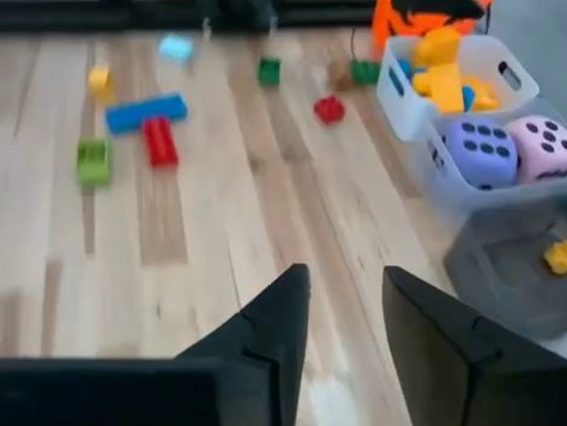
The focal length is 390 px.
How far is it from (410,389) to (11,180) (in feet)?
1.621

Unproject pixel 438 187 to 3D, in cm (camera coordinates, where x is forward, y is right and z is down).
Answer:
(45.9, 18.7, -3.0)

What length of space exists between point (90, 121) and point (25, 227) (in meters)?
0.160

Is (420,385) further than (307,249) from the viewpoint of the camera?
No

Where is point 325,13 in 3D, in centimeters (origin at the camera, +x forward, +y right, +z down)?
(67.8, 7.4, -34.9)

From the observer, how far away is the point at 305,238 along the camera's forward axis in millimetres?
441

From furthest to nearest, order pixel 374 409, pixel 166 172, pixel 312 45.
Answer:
pixel 312 45, pixel 166 172, pixel 374 409

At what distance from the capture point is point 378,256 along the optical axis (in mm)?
437

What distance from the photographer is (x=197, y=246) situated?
42.3 centimetres

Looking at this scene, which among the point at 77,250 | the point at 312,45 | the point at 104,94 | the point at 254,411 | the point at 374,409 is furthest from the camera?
the point at 312,45

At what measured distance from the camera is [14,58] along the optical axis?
55.6 cm

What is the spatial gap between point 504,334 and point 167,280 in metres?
0.371

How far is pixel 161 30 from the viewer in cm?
62.1

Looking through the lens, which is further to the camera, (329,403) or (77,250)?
(77,250)

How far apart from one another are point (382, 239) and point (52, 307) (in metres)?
0.344

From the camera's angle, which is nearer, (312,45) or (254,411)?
(254,411)

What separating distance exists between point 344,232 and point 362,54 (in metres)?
0.358

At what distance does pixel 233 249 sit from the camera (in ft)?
1.396

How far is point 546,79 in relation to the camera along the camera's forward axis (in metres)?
2.244

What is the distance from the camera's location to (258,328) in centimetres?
6.8

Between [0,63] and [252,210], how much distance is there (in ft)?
1.337

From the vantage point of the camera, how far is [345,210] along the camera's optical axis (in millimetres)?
468

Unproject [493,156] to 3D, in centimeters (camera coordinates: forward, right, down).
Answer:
(42.1, 23.5, -6.3)
